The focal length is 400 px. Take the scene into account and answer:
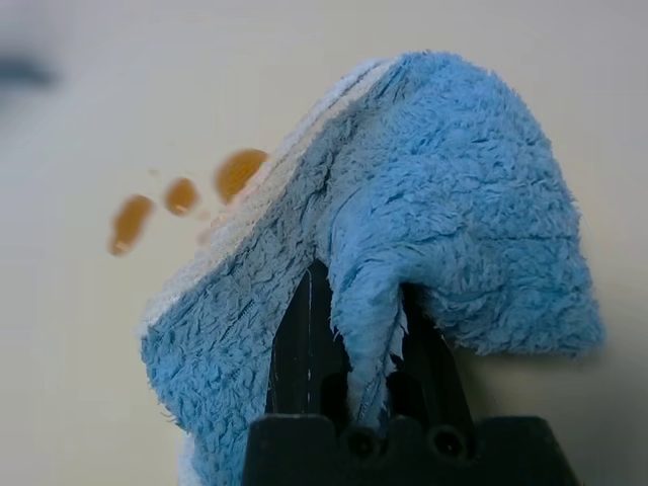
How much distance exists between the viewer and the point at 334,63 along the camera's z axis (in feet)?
0.588

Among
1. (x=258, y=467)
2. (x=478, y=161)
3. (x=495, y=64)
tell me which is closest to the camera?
(x=258, y=467)

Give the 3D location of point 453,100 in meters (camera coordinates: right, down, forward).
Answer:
(0.034, -0.035, 0.099)

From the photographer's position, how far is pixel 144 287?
0.155 meters

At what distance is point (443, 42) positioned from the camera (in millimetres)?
168

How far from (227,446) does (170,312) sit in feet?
0.124

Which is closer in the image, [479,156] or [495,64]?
[479,156]

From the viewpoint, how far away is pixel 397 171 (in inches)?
3.79

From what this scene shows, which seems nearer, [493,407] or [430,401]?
[430,401]

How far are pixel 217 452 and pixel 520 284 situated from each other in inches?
3.43

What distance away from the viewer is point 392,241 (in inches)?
3.51

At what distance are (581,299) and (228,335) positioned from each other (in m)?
0.092

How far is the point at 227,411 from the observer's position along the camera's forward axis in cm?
10.3

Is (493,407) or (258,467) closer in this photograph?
(258,467)

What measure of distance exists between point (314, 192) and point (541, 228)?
57 millimetres

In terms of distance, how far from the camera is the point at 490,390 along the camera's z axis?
0.378 feet

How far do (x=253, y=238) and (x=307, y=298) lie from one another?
0.026 m

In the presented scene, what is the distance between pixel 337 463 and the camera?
58 mm

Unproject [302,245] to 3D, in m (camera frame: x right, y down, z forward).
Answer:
(-0.004, 0.001, 0.110)

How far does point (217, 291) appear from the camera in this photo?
0.109 m

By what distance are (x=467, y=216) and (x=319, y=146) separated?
0.043 m

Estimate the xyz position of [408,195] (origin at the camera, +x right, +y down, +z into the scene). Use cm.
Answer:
(2.1, -1.1, 9.2)

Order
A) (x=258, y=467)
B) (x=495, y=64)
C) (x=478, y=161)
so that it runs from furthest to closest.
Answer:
(x=495, y=64) → (x=478, y=161) → (x=258, y=467)
